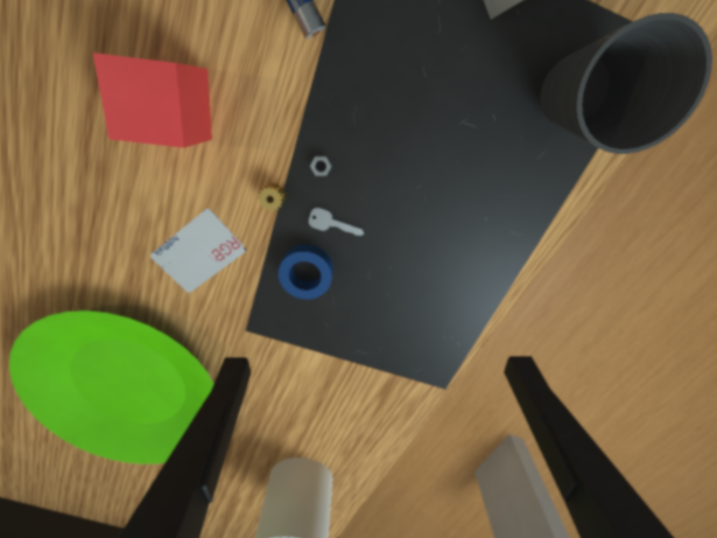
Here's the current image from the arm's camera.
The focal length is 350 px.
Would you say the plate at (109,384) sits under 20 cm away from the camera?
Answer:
No.
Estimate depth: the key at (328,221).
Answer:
33.5 cm.
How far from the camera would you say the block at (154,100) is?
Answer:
24.5 cm.
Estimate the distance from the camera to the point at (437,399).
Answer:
44.0 cm.
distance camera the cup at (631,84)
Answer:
26.4 cm.
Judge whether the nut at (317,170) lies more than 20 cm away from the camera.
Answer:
Yes.
